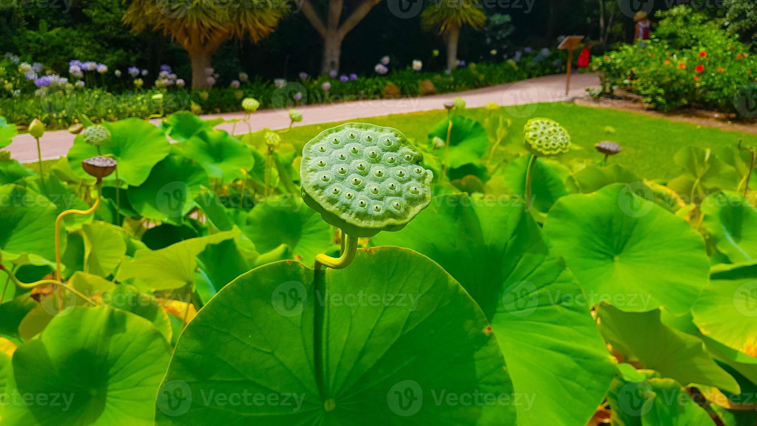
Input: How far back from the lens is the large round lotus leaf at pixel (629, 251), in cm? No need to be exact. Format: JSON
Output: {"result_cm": 113}
